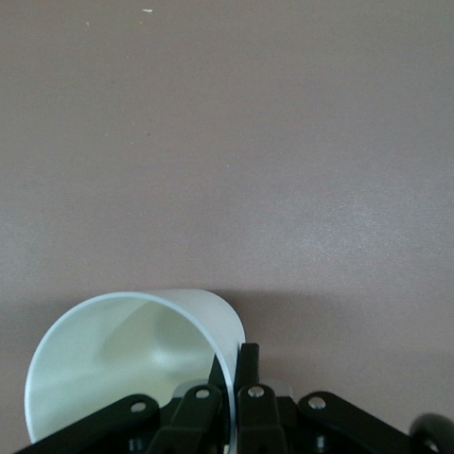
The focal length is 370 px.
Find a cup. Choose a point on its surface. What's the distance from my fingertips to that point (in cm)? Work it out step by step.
Where the fingertips would meet: pixel (237, 361), depth ≈ 16.4 cm
Cup: pixel (121, 344), depth ≈ 18.2 cm
Forward = object depth − fingertip depth = 18.2 − 16.4 = 1.8 cm
Right of the fingertips ≈ -5.9 cm
Down from the fingertips ≈ -0.2 cm
Straight-line distance = √(forward² + right² + down²) = √(1.8² + (-5.9)² + (-0.2)²) = 6.2 cm
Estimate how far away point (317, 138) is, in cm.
21.9
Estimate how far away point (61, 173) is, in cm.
22.2
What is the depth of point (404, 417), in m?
0.198
